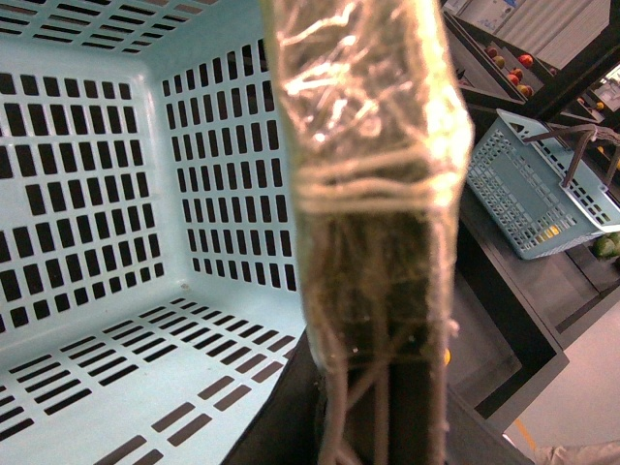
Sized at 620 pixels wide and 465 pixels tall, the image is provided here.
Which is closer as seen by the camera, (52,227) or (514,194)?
(52,227)

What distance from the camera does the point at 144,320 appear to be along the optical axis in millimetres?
304

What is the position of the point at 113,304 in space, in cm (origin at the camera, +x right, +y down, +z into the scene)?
(-15.8, 5.4, 31.1)

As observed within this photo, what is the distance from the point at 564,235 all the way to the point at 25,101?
3.670 feet

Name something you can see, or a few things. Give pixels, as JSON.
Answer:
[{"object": "taped handle", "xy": [368, 145]}]

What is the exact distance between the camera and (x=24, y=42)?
25.3 centimetres

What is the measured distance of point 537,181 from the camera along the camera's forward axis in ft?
3.478

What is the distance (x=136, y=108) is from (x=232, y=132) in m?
0.082

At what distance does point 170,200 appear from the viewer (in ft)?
1.069

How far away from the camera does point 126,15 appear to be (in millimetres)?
243

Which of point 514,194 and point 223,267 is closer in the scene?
point 223,267

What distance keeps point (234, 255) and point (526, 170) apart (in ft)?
3.415

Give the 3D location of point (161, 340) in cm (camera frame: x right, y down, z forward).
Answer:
(-10.5, 7.3, 27.4)

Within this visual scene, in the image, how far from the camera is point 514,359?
73.1 centimetres

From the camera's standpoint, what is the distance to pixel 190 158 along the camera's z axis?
0.981 feet

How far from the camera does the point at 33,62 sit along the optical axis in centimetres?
25.7

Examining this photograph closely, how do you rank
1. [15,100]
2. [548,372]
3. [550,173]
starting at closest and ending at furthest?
[15,100] < [548,372] < [550,173]

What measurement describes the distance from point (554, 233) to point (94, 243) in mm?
1067
